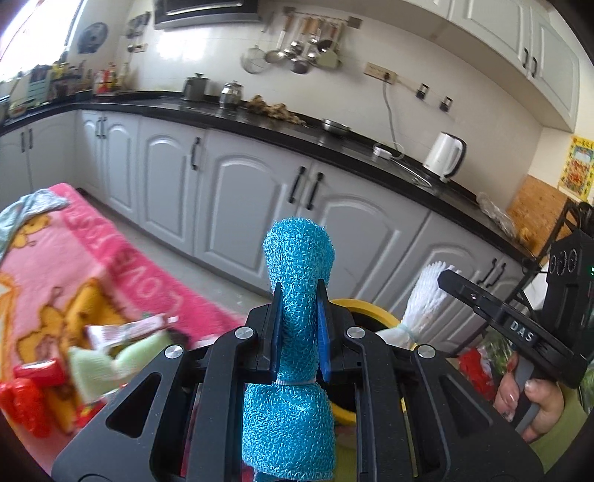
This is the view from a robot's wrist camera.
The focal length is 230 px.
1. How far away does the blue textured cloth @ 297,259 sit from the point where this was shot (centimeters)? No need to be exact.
11 centimeters.
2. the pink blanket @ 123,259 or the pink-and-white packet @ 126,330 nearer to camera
The pink-and-white packet.
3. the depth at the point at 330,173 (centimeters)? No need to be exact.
66 centimeters.
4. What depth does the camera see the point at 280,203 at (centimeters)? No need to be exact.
75 centimeters.
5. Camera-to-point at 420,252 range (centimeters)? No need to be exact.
70 centimeters.
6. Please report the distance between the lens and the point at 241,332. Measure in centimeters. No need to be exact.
8 centimeters.
